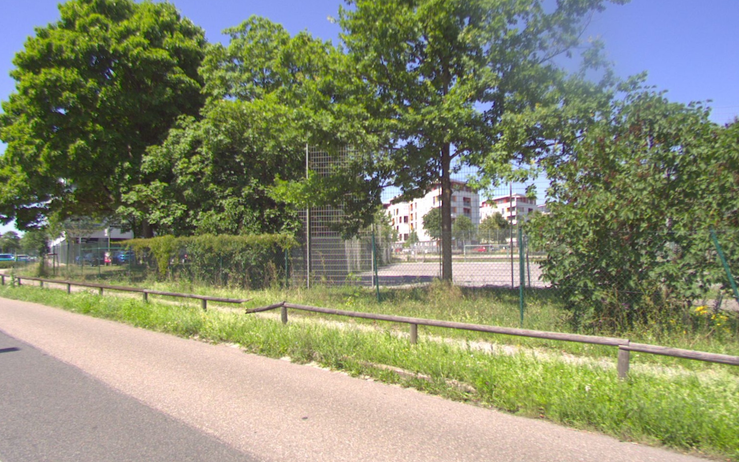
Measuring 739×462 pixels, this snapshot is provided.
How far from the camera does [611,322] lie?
768 cm

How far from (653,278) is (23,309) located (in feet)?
45.4

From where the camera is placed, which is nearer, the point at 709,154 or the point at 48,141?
the point at 709,154

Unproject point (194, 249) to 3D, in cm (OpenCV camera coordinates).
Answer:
(-646, 67, 1758)

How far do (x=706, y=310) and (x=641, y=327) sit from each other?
48.6 inches

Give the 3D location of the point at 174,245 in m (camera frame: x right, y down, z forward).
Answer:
(-6.35, 0.47, 15.52)

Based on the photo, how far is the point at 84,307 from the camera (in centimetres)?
1123

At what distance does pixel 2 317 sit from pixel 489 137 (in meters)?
12.6

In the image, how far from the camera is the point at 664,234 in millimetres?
7359

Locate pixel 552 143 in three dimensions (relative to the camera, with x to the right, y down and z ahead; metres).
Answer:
(4.96, -2.31, 13.14)

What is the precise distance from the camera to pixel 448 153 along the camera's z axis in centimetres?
1385

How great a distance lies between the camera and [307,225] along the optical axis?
60.6 ft

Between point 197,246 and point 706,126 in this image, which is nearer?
point 706,126

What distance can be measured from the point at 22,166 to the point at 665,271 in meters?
27.3

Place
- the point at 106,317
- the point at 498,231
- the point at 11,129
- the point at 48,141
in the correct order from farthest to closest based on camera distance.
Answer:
the point at 11,129 > the point at 48,141 > the point at 498,231 > the point at 106,317

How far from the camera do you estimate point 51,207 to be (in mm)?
25309

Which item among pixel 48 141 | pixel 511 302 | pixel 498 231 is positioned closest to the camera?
pixel 511 302

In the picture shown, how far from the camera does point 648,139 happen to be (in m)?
7.87

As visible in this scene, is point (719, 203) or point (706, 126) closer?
point (719, 203)

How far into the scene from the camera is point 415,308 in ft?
36.0

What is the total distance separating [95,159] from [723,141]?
72.1 ft

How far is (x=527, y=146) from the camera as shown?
1185 cm

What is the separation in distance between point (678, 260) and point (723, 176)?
1.74m
